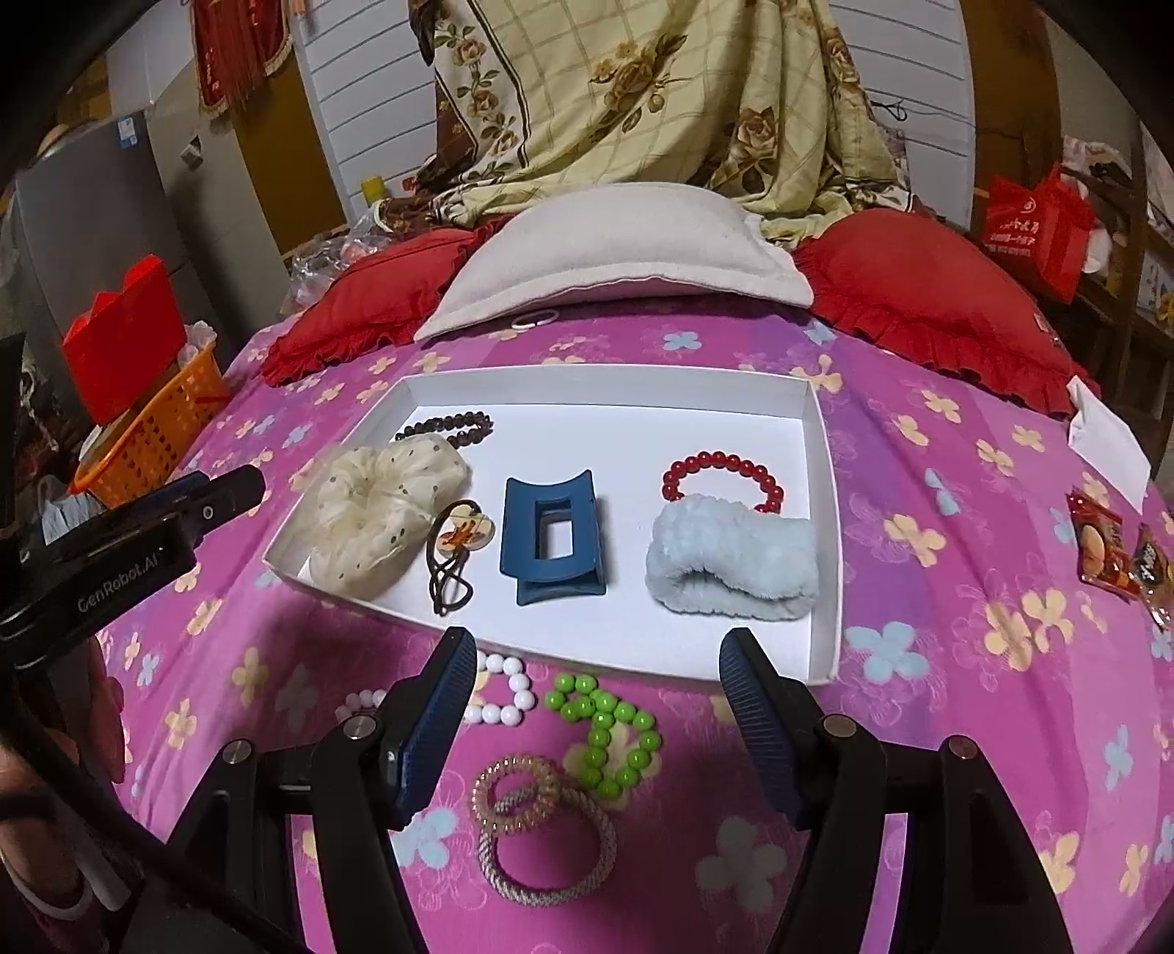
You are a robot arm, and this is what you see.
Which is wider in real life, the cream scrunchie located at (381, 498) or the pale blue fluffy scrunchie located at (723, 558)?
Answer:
the cream scrunchie
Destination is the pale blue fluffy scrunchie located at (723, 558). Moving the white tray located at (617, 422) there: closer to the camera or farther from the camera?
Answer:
closer
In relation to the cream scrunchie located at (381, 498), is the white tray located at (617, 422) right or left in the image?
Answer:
right
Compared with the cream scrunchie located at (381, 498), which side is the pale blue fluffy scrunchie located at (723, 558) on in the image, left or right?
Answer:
right
